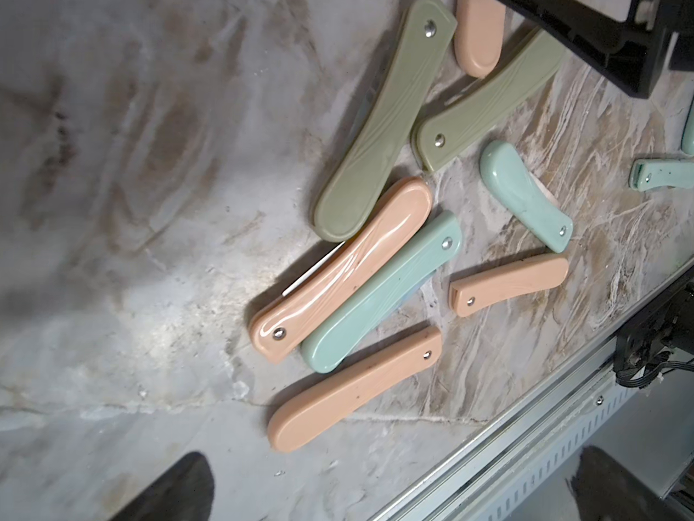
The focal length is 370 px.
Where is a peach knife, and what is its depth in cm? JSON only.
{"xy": [325, 404], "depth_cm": 17.5}
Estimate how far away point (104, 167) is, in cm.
11.3
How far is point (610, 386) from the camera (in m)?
0.376
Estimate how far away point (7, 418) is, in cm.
12.0
